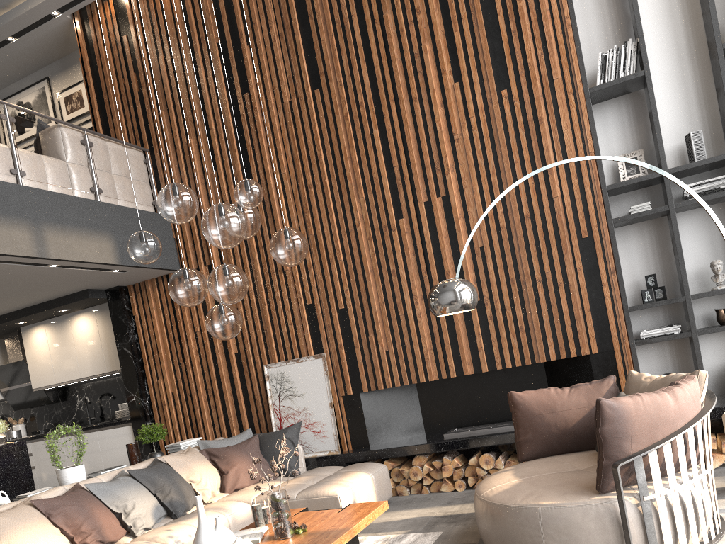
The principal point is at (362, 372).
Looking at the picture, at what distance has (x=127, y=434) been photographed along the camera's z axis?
7.12 m

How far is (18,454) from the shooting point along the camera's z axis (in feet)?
20.9

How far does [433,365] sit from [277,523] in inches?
101

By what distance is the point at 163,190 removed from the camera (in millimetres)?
3295

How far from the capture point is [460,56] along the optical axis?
5.33 meters

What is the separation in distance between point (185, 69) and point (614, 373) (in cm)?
523

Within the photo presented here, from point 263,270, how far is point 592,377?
333 cm

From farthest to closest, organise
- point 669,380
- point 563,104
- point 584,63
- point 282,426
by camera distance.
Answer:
point 282,426 → point 584,63 → point 563,104 → point 669,380

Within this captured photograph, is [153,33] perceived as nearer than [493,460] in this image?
No

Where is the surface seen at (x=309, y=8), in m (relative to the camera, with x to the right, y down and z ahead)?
(-0.51, -3.45, 5.87)

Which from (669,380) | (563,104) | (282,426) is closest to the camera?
(669,380)

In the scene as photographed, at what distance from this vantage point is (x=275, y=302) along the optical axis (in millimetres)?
6327

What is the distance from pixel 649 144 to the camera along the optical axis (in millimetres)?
5291

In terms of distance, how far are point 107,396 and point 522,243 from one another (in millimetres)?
5559

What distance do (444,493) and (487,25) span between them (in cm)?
406

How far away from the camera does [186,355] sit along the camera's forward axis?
679 cm

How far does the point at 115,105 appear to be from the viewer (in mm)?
6892

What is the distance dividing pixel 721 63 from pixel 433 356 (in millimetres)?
3198

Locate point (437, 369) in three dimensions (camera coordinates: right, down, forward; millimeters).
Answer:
(689, -33, 5713)

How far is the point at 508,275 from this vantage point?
538 centimetres

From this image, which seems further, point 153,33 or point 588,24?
point 153,33

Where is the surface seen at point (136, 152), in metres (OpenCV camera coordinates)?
(-2.39, -2.34, 6.58)

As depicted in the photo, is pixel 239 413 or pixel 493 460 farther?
pixel 239 413
